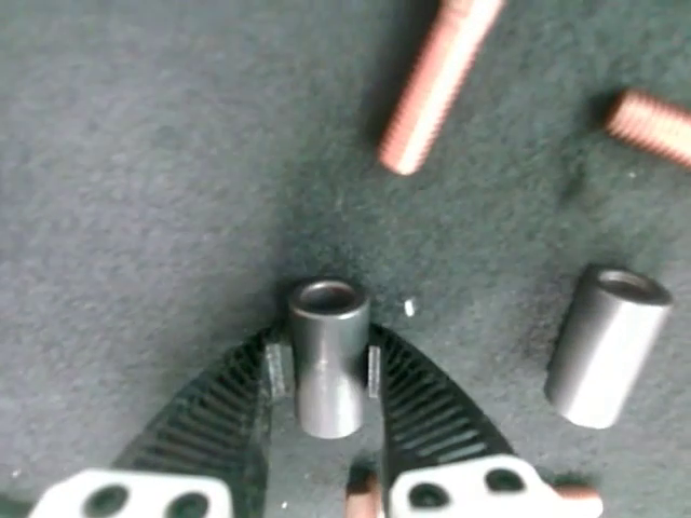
Question: Checking: how far is the dark metal sleeve at [326, 357] from my camera right now? Answer in a sentence.
Answer: It's 10.7 cm away.

Question: Checking: how far is the point at [517, 151] from my camera right now? Answer in a sentence.
Answer: It's 10.1 cm away.

Question: Checking: how far is the point at [317, 339] from my camera right now? Answer in a sentence.
Answer: It's 10.5 cm away.

Question: Checking: how far is the point at [261, 76] from my camera right now? Answer in a sentence.
Answer: It's 9.5 cm away.

Question: Checking: how far is the point at [577, 257] from my camera right now? Answer in a sentence.
Answer: It's 11.2 cm away.

Question: Checking: how far is the point at [5, 218] from my camera right now? Answer in a sentence.
Answer: It's 11.1 cm away.

